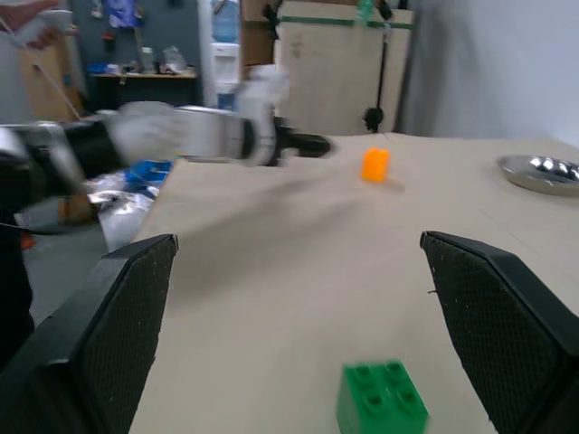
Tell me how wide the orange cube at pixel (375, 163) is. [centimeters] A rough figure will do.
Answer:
It measures about 4 cm.
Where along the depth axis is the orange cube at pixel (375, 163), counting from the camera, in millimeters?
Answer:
Its depth is about 526 mm.
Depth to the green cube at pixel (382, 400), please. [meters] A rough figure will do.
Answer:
Roughly 0.17 m from the viewpoint.
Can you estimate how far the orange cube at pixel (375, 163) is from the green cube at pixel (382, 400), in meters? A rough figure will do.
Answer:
Somewhere around 0.40 m.
